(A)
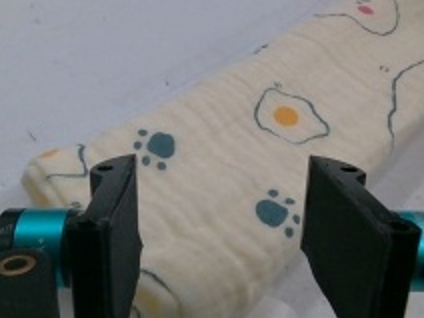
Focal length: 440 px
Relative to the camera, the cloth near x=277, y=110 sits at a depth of 17.3 centimeters.
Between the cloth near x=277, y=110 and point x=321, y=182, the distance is 8.2 centimeters.
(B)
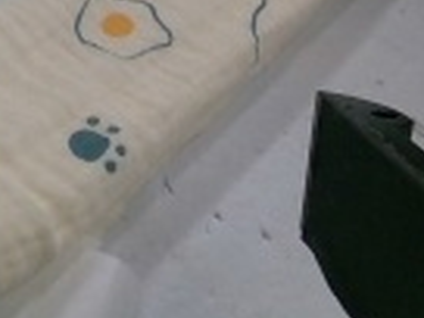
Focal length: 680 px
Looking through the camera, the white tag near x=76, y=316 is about 15.7 centimeters away.
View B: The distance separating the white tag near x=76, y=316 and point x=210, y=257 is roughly 4.7 centimeters.
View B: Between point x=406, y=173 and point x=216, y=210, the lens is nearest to point x=406, y=173.
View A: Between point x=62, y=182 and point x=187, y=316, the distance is 5.3 centimeters.
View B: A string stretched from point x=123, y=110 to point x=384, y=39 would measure 12.5 centimeters.
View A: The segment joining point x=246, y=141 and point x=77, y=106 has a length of 7.4 centimeters.
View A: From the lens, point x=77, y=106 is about 17.9 centimeters away.
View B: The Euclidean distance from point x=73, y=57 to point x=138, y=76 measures 1.9 centimeters.
